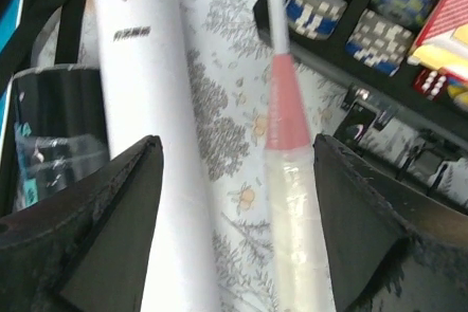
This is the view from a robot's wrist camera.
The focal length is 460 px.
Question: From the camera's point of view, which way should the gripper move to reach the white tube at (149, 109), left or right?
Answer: left

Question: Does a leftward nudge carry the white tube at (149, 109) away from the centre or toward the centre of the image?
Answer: away from the centre

